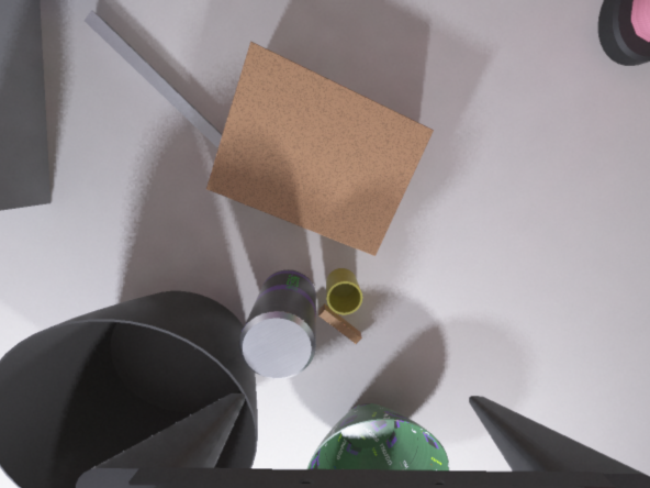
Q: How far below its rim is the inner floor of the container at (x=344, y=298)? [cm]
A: 4.3
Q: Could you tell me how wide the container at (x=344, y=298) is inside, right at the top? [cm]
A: 3.4
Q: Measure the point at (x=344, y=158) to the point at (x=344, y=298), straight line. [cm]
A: 16.4
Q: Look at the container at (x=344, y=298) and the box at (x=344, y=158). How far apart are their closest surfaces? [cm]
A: 3.6
